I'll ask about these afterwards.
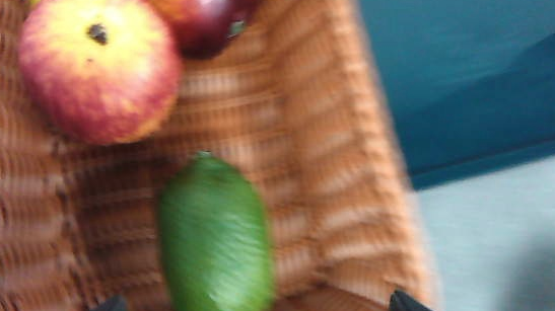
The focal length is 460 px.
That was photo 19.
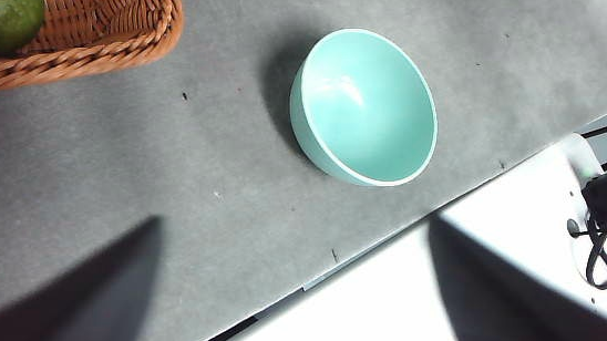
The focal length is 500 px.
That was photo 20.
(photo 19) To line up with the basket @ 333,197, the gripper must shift right.
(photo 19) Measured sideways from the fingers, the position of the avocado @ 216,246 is 20mm to the left.
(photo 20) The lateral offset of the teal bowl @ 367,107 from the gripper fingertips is 58mm to the right.
